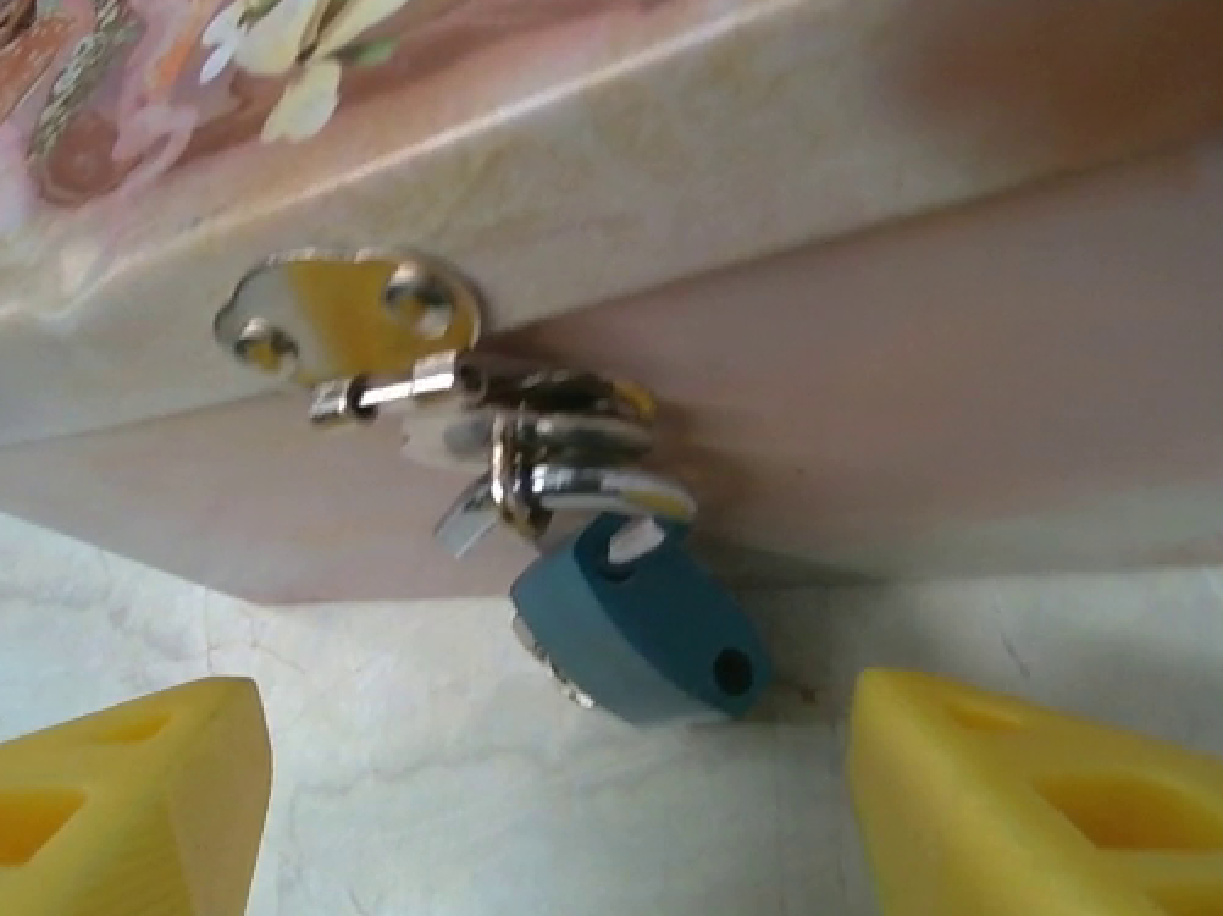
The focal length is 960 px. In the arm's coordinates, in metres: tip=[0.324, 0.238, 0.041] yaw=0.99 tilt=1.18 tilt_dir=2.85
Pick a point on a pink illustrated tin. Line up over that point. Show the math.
Pink illustrated tin: at (699, 67)
Where the gripper would land: (709, 787)
Error right in the picture ≈ 0.043 m
Error up in the picture ≈ 0.014 m
Picture right, in the arm's axes = (cos(yaw), sin(yaw)) = (cos(0.99), sin(0.99)) = (0.549, 0.836)
Picture up, in the arm's axes = (-sin(yaw), cos(yaw)) = (-0.836, 0.549)
Move = error right × picture right + error up × picture up = 0.043 × (0.549, 0.836) + 0.014 × (-0.836, 0.549) = (0.012, 0.044) m
New position = tip + move = (0.324, 0.238) + (0.012, 0.044) = (0.336, 0.282) m
Distance to move = √(0.012² + 0.044²) = 0.046 m
Lined up to begin with (within 0.02 m)? 0.046 ≥ 0.02, so no
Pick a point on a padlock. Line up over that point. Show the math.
Padlock: at (638, 633)
Where the gripper would land: (709, 787)
Error right in the picture ≈ 0.009 m (measured parallel to the ground, though from here the point appears left of the landing spot)
Error up in the picture ≈ 0.008 m
Picture right, in the arm's axes = (cos(yaw), sin(yaw)) = (cos(0.99), sin(0.99)) = (0.549, 0.836)
Picture up, in the arm's axes = (-sin(yaw), cos(yaw)) = (-0.836, 0.549)
Move = error right × picture right + error up × picture up = 0.009 × (0.549, 0.836) + 0.008 × (-0.836, 0.549) = (-0.002, 0.012) m
New position = tip + move = (0.324, 0.238) + (-0.002, 0.012) = (0.322, 0.250) m
Distance to move = √((-0.002)² + 0.012²) = 0.012 m
Lined up to begin with (within 0.02 m)? 0.012 < 0.02, so yes
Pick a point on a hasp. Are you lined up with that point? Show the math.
Hasp: at (352, 316)
Where the gripper would land: (709, 787)
Error right in the picture ≈ 0.011 m (measured parallel to the ground, though from here the point appears left of the landing spot)
Error up in the picture ≈ 0.018 m
Picture right, in the arm's axes = (cos(yaw), sin(yaw)) = (cos(0.99), sin(0.99)) = (0.549, 0.836)
Picture up, in the arm's axes = (-sin(yaw), cos(yaw)) = (-0.836, 0.549)
Move = error right × picture right + error up × picture up = 0.011 × (0.549, 0.836) + 0.018 × (-0.836, 0.549) = (-0.009, 0.019) m
New position = tip + move = (0.324, 0.238) + (-0.009, 0.019) = (0.315, 0.257) m
Distance to move = √((-0.009)² + 0.019²) = 0.021 m
Lined up (within 0.02 m)? 0.021 ≥ 0.02, so no
